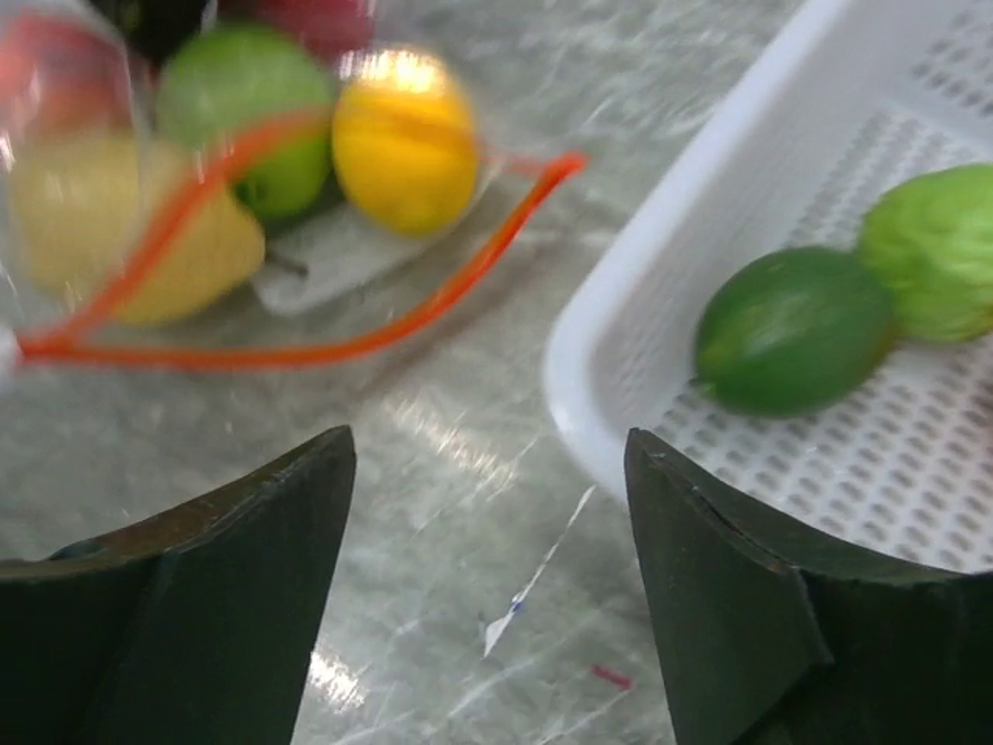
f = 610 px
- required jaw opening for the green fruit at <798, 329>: 3 inches
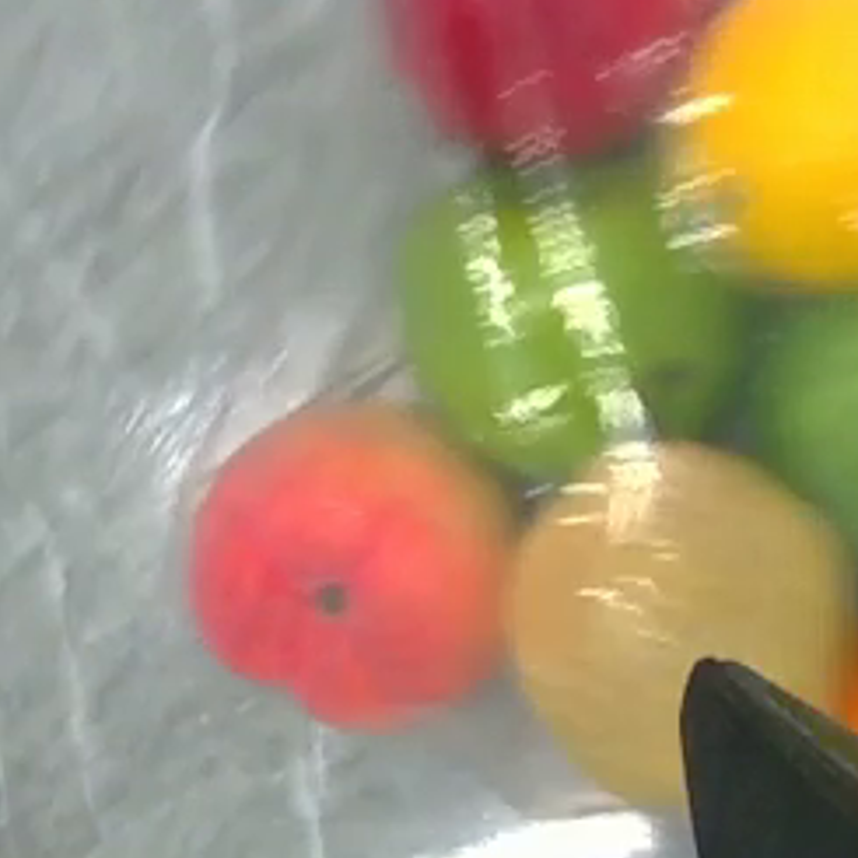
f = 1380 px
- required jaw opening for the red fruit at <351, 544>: 3 inches
